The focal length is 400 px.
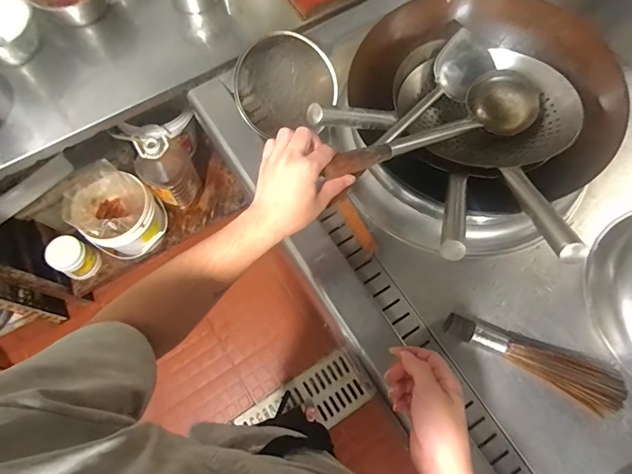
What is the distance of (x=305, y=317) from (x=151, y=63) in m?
0.97

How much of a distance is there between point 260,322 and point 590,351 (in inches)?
41.89

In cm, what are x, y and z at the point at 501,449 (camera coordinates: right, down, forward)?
(31.1, 35.6, 67.1)

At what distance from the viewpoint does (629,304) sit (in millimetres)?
704

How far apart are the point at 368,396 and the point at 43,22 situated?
1.39 m

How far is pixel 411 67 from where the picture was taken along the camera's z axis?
789 mm

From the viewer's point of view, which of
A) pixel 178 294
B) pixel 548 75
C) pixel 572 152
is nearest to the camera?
pixel 178 294

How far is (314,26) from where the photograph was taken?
90.7 centimetres

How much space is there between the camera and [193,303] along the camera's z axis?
1.516 ft

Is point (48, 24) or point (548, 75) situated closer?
point (548, 75)

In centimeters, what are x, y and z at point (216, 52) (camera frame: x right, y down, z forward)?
(-23.7, -43.8, 95.1)

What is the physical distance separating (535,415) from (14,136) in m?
1.13

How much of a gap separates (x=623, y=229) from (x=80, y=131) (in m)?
1.09

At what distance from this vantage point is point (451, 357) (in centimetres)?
72.1

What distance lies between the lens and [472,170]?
2.228 ft

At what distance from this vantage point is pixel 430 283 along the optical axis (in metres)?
0.76

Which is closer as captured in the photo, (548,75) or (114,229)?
(548,75)

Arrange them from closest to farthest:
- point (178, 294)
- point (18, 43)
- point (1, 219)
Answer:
point (178, 294), point (18, 43), point (1, 219)

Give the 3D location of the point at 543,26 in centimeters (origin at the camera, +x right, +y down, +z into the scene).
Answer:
(43.3, -39.9, 76.0)

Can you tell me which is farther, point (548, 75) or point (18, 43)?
point (18, 43)

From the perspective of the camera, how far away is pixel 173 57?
2.870ft

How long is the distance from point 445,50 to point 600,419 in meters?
0.73

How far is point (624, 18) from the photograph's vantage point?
85.2 centimetres
